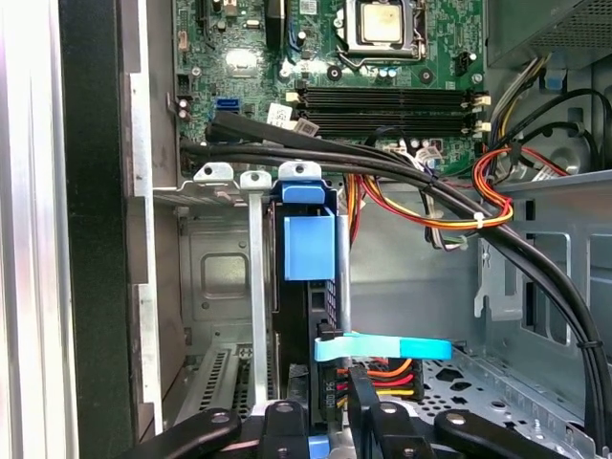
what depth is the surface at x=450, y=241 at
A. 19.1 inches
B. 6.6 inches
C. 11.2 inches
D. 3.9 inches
C
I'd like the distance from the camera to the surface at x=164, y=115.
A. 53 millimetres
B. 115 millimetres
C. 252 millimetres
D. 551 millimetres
C
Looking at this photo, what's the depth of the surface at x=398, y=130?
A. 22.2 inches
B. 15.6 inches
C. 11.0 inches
C
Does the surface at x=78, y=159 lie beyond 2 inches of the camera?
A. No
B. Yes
B
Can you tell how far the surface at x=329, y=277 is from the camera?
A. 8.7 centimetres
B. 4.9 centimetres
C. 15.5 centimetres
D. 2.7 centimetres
C
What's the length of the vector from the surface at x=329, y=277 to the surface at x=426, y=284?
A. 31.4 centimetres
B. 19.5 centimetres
B
